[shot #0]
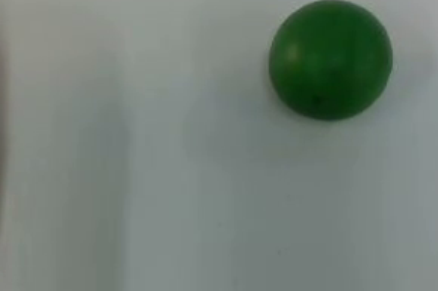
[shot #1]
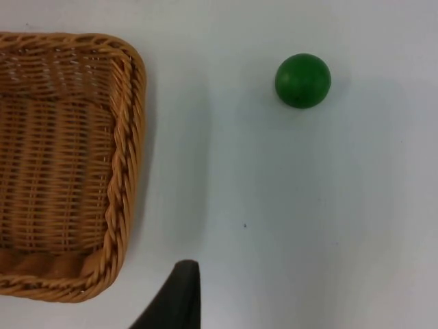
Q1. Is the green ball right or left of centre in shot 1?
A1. right

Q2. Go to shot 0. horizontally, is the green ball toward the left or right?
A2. right

